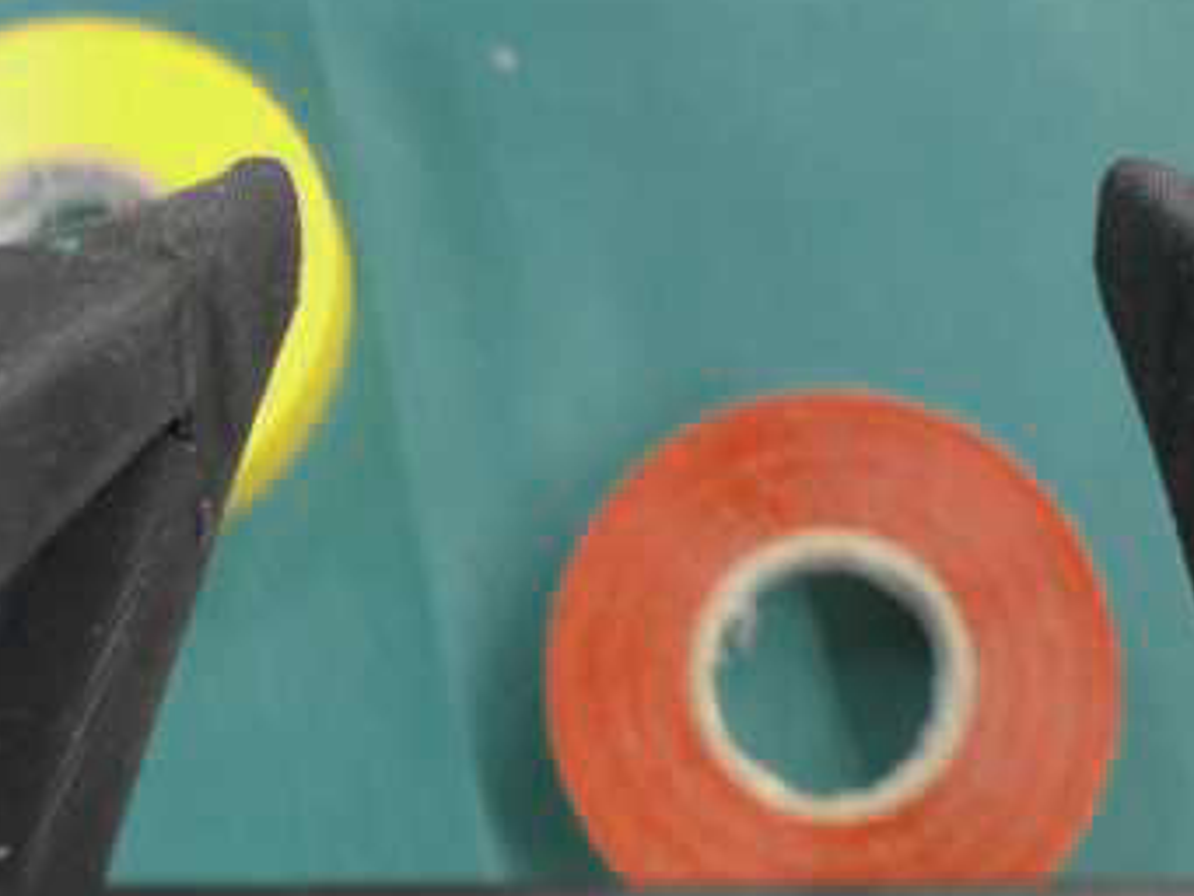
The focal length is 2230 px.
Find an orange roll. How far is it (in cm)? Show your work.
Location: (628, 635)
Opposite edges: (547, 636), (1115, 636)
Apparent size = 1115 − 547 = 568 px
Physical size ≈ 7.5 cm
Distance = focal length × physical size ÷ apparent size = 2230 × 7.5 ÷ 568 = 29.4 cm
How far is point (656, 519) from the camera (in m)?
0.298
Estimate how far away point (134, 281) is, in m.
0.130
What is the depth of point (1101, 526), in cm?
31.7
